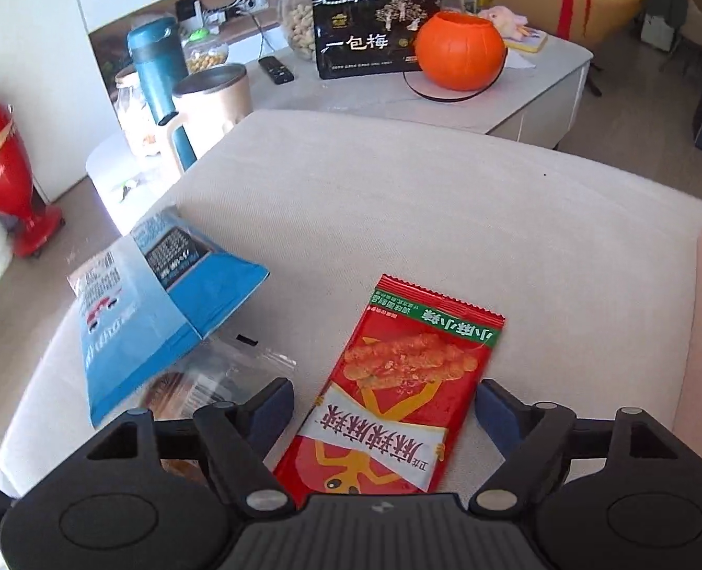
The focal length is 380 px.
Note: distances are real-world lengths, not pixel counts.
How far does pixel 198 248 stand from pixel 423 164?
0.16 metres

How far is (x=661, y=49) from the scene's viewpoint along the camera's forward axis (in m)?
2.23

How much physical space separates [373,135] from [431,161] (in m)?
0.06

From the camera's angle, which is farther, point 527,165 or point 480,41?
point 480,41

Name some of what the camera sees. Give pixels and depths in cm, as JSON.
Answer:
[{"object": "blue bag", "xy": [167, 297], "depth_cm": 15.6}, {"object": "low table", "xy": [533, 93], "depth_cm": 59.2}, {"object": "red snack packet", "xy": [403, 402], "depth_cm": 14.7}, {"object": "orange pumpkin bucket", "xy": [457, 48], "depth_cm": 50.4}, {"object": "black plum box", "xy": [371, 35], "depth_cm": 59.8}]

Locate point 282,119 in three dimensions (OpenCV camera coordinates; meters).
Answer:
(-0.061, -0.143, 0.314)

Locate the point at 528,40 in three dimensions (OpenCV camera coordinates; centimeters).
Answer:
(43.9, -63.4, 78.0)

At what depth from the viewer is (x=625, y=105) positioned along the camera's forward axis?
1.41 m

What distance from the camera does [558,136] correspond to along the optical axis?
0.88 metres

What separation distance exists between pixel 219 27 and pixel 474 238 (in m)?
2.00

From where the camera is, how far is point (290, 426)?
15.2cm

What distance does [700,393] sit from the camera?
0.375ft

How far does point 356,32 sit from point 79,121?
4.100ft

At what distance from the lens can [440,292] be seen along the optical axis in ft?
0.61

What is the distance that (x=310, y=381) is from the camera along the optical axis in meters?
0.17

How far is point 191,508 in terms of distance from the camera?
0.05 m

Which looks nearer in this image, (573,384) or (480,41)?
(573,384)

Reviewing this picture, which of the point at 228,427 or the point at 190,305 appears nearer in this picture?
the point at 228,427
